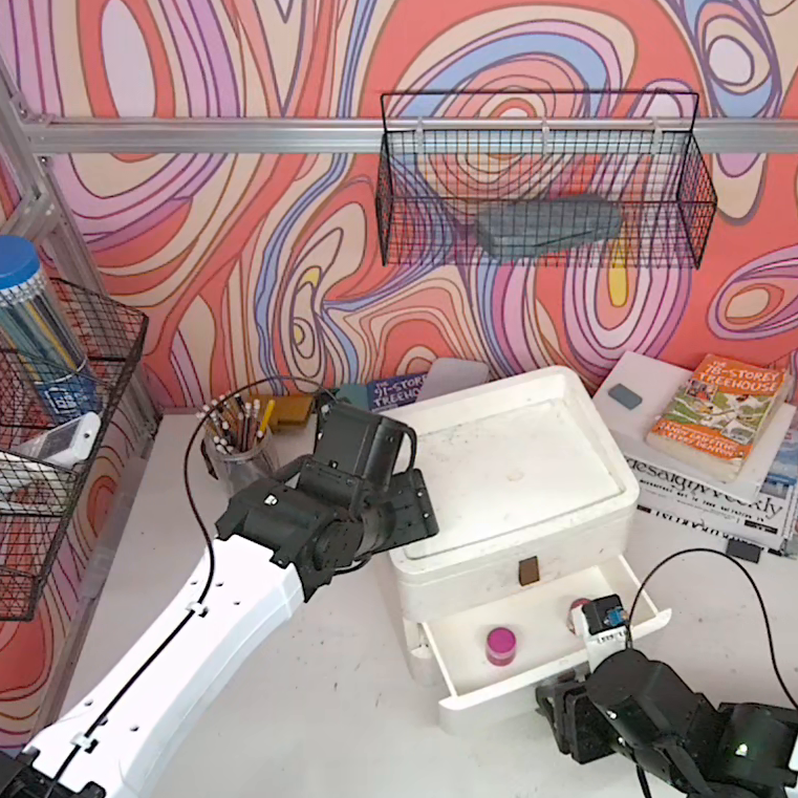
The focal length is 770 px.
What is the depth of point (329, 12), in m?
0.83
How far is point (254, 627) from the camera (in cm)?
50.0
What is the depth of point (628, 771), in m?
0.88
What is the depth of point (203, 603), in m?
0.49
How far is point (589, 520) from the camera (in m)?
0.79
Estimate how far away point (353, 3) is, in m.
0.83
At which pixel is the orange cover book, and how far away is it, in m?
(718, 413), 1.050 m
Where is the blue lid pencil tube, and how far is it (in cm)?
(5, 274), 70.0 cm
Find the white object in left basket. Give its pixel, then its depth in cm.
(35, 474), 72.1 cm
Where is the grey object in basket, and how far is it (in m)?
(560, 218), 1.019 m
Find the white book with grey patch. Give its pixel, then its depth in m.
(631, 395), 1.117 m
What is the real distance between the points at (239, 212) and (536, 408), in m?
0.48
